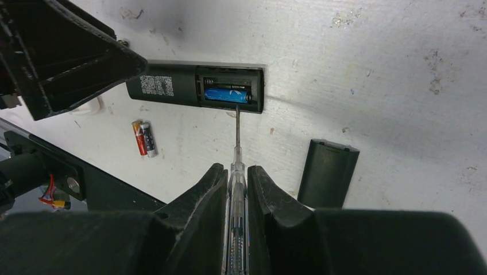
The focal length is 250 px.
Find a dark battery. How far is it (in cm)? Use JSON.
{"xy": [144, 126], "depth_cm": 29.0}
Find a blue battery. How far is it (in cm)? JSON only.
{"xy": [215, 94], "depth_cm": 22.5}
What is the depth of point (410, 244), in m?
0.030
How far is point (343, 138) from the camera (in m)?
0.203
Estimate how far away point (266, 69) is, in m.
0.209
